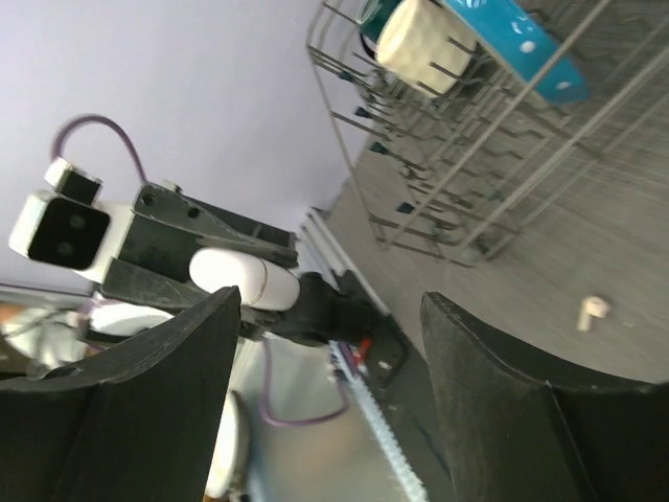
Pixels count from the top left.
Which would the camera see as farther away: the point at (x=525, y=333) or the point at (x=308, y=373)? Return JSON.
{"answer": "point at (x=308, y=373)"}
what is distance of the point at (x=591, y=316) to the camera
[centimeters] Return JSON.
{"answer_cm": 34.2}
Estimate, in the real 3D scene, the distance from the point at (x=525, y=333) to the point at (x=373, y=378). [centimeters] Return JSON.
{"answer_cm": 22.9}
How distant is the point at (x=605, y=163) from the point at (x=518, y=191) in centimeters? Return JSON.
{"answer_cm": 8.7}
